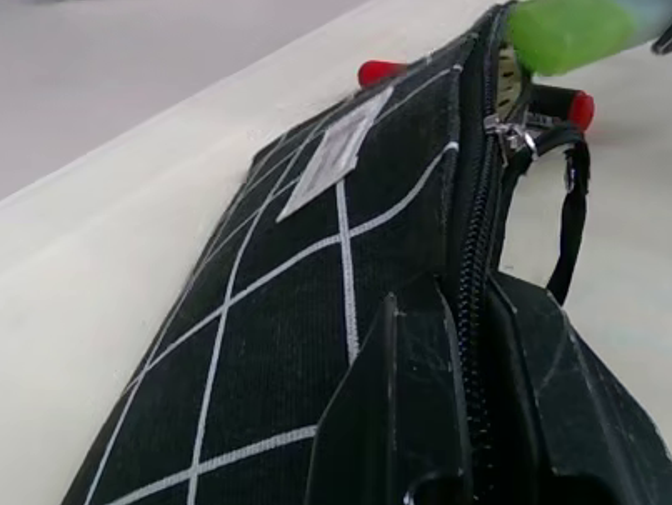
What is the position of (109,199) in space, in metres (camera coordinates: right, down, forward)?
(-0.098, -0.023, 0.299)

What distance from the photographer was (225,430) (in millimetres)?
131

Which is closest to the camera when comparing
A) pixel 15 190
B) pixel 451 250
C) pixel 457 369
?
pixel 457 369

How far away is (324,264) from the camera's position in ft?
0.46

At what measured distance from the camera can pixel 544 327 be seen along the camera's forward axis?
7.5cm

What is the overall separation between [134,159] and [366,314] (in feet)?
0.79

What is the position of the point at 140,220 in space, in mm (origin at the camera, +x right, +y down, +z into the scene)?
(-79, -13, 278)

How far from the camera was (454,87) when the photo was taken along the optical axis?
0.452 ft

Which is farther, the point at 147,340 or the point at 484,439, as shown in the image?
the point at 147,340

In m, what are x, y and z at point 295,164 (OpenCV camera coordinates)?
(-0.012, -0.027, 0.205)

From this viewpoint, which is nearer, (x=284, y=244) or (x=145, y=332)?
(x=284, y=244)

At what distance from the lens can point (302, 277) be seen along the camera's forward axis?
0.14 meters

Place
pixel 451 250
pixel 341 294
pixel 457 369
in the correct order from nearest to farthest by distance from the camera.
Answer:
pixel 457 369, pixel 451 250, pixel 341 294

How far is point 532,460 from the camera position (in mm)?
61

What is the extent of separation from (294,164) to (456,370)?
0.15 meters

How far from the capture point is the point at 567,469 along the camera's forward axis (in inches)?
2.30

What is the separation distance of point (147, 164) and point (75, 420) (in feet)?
0.51

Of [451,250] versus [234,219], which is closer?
[451,250]

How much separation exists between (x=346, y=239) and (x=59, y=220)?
0.19 metres

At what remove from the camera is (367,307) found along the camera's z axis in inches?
4.64

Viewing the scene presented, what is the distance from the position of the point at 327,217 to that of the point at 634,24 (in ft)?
0.39

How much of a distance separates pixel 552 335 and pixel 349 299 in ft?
0.18

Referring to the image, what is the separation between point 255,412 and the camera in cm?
12.7
